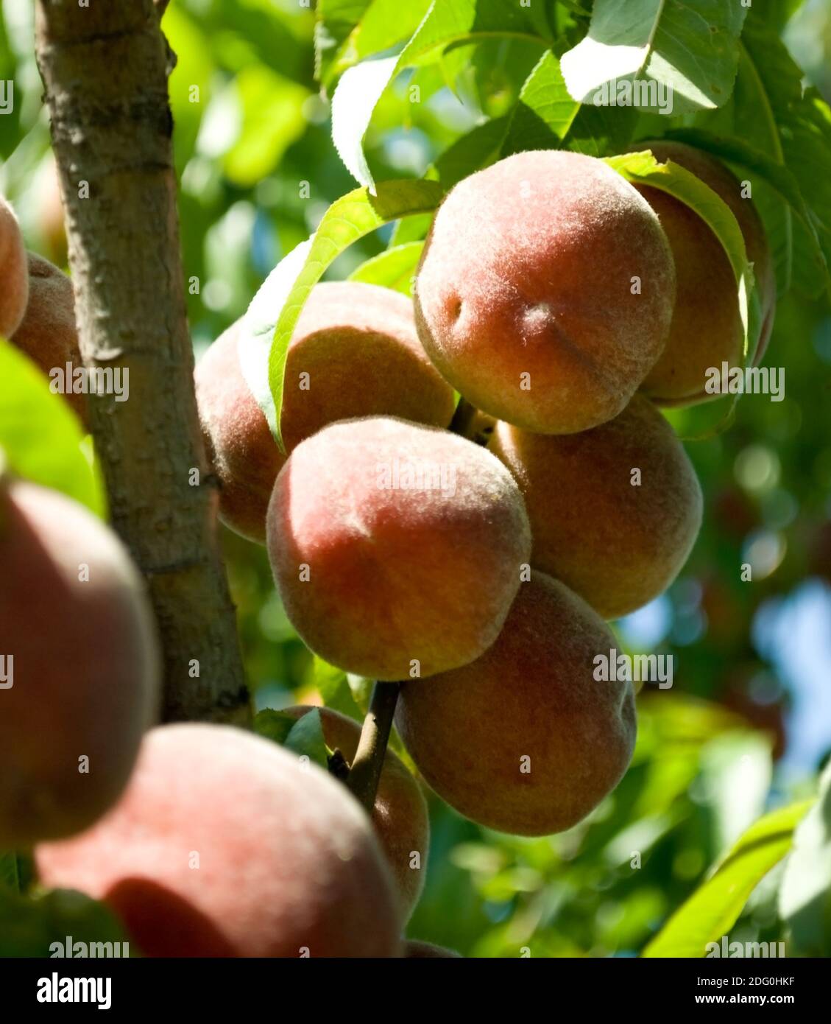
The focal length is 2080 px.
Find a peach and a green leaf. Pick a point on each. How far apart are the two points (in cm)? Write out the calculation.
Peach: pixel (235, 853), depth ≈ 40.3 cm
Green leaf: pixel (306, 273), depth ≈ 55.5 cm
Offset across the image ≈ 13.0 cm
Depth offset = 55.5 − 40.3 = 15.2 cm
Total distance = √(offset across the image² + depth offset²) = √(13.0² + 15.2²) = 20.0 cm
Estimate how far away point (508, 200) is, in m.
0.542
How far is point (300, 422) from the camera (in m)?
0.572
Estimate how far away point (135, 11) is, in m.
0.471
